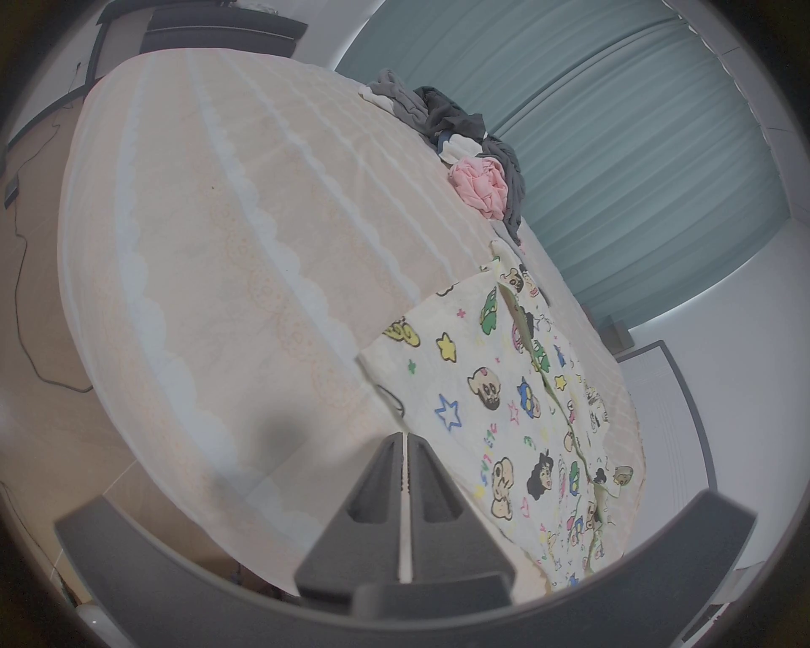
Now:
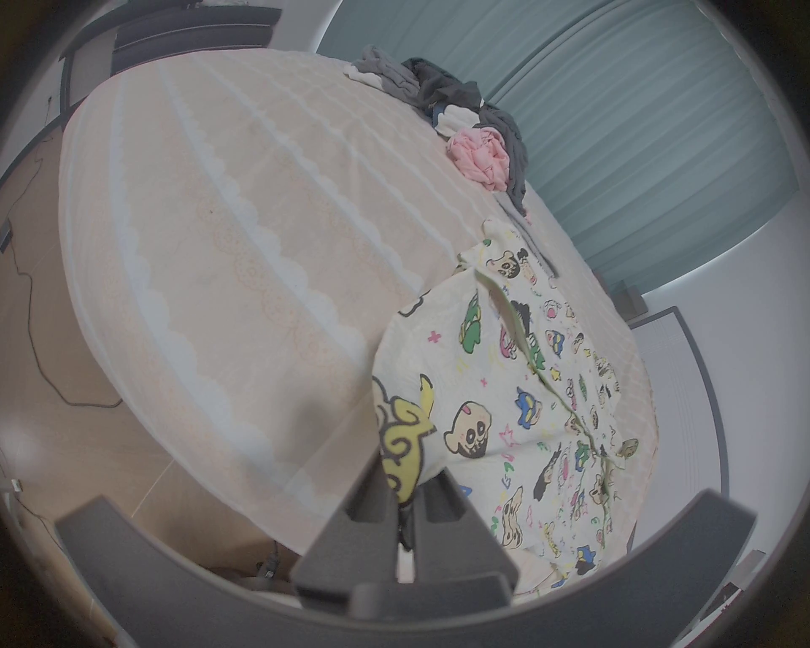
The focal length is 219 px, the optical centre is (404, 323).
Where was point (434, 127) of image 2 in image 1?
[438, 154]
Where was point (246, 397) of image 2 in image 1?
[213, 382]
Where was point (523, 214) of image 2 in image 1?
[517, 243]
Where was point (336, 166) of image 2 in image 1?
[343, 170]
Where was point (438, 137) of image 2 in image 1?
[442, 163]
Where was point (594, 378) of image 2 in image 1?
[585, 404]
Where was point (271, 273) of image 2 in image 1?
[264, 254]
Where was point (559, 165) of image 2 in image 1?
[552, 201]
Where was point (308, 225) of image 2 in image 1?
[309, 217]
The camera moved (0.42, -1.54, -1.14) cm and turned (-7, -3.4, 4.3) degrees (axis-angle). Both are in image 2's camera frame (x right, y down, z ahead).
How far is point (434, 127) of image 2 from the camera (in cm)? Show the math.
In image 1: (438, 154)
Lens distortion: too large to triangulate
Depth ≈ 41.1 cm
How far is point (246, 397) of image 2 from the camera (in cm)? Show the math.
In image 1: (213, 382)
Lens distortion: too large to triangulate
Depth ≈ 9.2 cm
